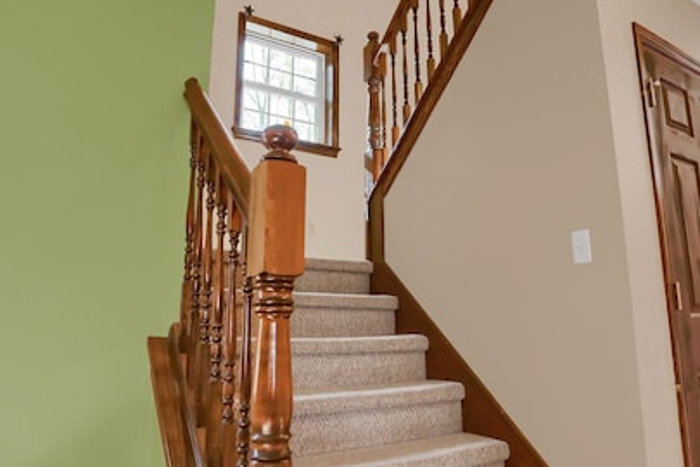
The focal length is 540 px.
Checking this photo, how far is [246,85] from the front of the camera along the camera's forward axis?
185 inches

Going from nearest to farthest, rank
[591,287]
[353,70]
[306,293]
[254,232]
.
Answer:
[254,232]
[591,287]
[306,293]
[353,70]

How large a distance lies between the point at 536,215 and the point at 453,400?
871 millimetres

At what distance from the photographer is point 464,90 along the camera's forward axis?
258cm

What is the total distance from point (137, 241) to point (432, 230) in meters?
1.35

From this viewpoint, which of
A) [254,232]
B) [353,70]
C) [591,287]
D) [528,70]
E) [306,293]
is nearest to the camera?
[254,232]

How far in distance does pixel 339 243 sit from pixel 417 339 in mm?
2321

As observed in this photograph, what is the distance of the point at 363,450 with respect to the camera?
6.60 ft

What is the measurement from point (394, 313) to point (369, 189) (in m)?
0.80

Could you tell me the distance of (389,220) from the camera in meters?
3.03

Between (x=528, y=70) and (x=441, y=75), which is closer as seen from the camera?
(x=528, y=70)

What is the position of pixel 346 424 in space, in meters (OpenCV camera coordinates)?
(-0.01, 0.71, 2.04)

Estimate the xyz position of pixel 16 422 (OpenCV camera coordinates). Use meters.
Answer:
(-1.09, 0.62, 1.88)

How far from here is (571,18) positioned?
2.05 m

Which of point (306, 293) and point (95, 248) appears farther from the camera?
point (306, 293)

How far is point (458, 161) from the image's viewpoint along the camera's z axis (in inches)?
102

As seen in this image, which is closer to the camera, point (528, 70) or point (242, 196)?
point (242, 196)

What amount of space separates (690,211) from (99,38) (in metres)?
2.47

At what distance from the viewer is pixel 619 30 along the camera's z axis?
79.3 inches

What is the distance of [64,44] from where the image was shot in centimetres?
210

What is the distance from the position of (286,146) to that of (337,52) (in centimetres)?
409

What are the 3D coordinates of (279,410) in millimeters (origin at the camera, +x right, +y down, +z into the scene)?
(-154, 393, 1231)

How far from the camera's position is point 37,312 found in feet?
6.39
